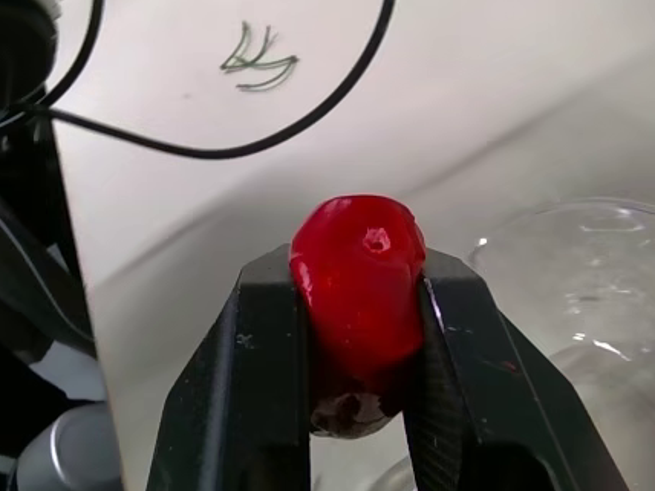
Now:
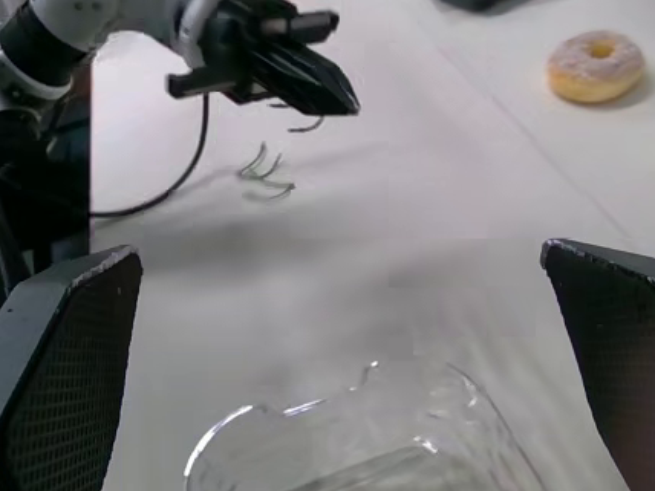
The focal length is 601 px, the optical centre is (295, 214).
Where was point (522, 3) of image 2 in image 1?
out of view
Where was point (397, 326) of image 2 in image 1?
[490, 189]
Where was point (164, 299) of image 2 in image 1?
[168, 245]
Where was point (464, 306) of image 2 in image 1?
[580, 134]
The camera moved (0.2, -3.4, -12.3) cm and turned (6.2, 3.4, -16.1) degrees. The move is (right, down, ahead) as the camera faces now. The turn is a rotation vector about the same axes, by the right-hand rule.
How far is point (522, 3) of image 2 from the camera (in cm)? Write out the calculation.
Same point in image 1: out of view, so can't triangulate
Estimated depth ~ 69.2 cm
